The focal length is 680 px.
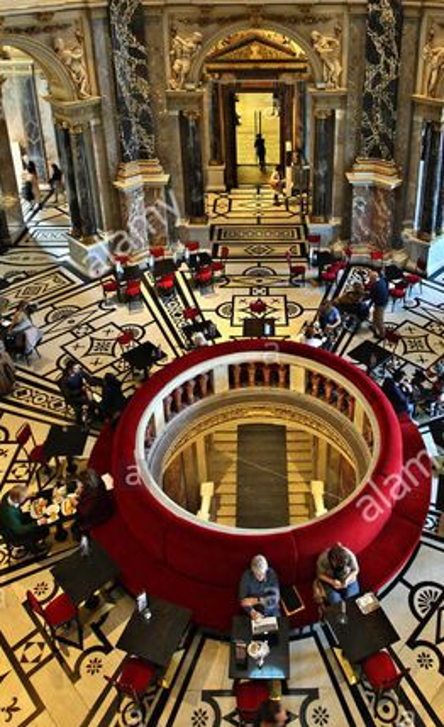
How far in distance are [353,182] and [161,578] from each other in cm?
1032

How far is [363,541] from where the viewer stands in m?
8.68

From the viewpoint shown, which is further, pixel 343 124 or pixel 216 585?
pixel 343 124

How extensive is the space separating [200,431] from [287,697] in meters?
4.65

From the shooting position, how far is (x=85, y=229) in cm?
1591

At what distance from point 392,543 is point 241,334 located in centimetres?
568

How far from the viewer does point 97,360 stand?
13014mm

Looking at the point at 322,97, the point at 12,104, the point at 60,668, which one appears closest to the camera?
the point at 60,668

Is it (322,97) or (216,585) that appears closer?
(216,585)

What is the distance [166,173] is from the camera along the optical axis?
15.9 m

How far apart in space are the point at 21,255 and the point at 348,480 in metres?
10.8

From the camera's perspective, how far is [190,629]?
8.33m

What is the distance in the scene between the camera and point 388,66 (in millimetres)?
14189

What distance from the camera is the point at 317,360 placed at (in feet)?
36.6

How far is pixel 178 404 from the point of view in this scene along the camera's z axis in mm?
11157

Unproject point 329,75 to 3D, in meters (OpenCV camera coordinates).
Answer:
(2.44, -6.54, 14.66)

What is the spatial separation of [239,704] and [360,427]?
174 inches

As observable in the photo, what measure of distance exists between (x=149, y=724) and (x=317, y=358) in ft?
18.7

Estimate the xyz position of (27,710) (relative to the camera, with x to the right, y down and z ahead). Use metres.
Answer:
(-2.00, 3.56, 7.72)

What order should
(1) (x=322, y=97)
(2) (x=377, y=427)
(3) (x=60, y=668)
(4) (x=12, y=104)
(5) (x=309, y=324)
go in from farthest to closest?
(4) (x=12, y=104), (1) (x=322, y=97), (5) (x=309, y=324), (2) (x=377, y=427), (3) (x=60, y=668)

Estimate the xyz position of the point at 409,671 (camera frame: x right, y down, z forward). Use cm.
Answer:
(206, 332, 784)

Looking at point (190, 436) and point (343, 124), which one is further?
point (343, 124)

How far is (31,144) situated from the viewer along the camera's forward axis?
21.5 m
